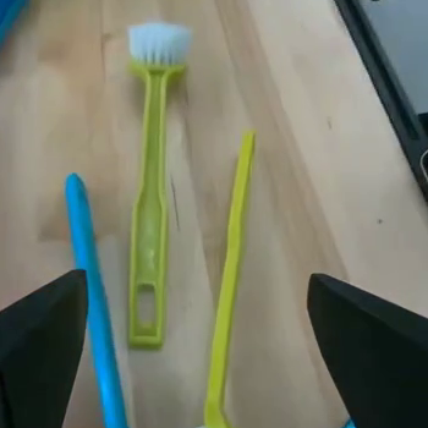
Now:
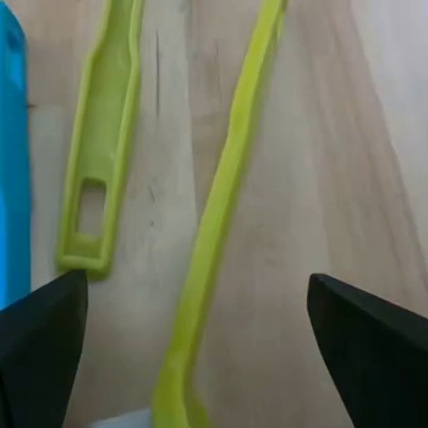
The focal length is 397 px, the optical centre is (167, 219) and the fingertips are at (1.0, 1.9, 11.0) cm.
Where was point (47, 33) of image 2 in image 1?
[99, 185]
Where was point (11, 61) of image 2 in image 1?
[83, 212]
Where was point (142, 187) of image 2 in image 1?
[175, 284]
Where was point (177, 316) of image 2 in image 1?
[209, 365]
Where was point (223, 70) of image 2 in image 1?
[217, 198]
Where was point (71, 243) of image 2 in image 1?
[137, 328]
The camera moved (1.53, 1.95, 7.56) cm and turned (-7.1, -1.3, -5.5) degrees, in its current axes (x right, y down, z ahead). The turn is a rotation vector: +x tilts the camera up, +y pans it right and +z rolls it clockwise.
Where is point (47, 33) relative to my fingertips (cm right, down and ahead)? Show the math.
In image 1: (99, 185)
Lens distortion: small
With the camera's turn undone = (99, 185) rotated by (7.1, 1.3, 5.5) degrees = (113, 129)
Disparity in y = 129 - 33 = 96 px
Pixels from centre = 129 - 219 = -90 px
Depth = (focal length * move down - pixels from centre * move ahead) / disparity = (397 * 1.95 - (-90) * 7.56) / 96 = (774.15 - (-680.4)) / 96 = 1454.55 / 96 = 15.2 cm
Right of the camera = (x - centre x) * depth / focal length = (47 - 167) * 15.2 / 397 = -4.6 cm
Down from the camera = (y - centre y) * depth / focal length = (33 - 219) * 15.2 / 397 = -7.1 cm
From the fingertips = (right, down, depth) - fingertips = (-4.6, -7.1, 15.2) - (1.0, 1.9, 11.0) = (-5.6, -9.0, 4.2) cm
Between the fingers? no
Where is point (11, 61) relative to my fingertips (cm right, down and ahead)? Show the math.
In image 1: (83, 212)
Lens distortion: small
With the camera's turn undone = (83, 212) rotated by (7.1, 1.3, 5.5) degrees = (95, 155)
Disparity in y = 155 - 61 = 94 px
Pixels from centre = 155 - 219 = -64 px
Depth = (focal length * move down - pixels from centre * move ahead) / disparity = (397 * 1.95 - (-64) * 7.56) / 94 = (774.15 - (-483.84)) / 94 = 1257.99 / 94 = 13.4 cm
Right of the camera = (x - centre x) * depth / focal length = (11 - 167) * 13.4 / 397 = -5.3 cm
Down from the camera = (y - centre y) * depth / focal length = (61 - 219) * 13.4 / 397 = -5.3 cm
From the fingertips = (right, down, depth) - fingertips = (-5.3, -5.3, 13.4) - (1.0, 1.9, 11.0) = (-6.3, -7.2, 2.4) cm
Between the fingers? no
